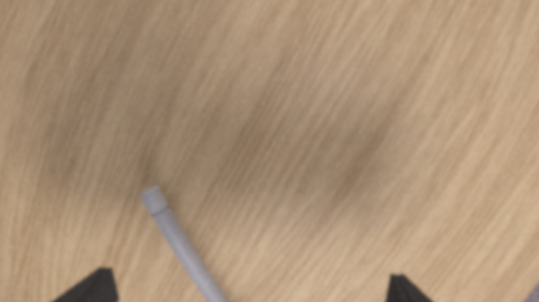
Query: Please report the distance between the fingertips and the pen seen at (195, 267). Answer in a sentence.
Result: The pen seen at (195, 267) is 2.4 inches away.
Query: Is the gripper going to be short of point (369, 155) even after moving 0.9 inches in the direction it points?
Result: yes
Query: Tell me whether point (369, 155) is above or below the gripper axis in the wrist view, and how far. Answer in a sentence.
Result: Move 1.5 inches up.
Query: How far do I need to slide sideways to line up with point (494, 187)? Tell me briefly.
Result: From here, 5.3 inches right.
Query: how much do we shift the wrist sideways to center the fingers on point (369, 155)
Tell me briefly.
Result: Approximately 2.2 inches right.
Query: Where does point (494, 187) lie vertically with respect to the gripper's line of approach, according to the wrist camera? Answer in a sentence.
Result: Offset is 0.7 inches up.
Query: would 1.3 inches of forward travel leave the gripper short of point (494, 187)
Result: yes
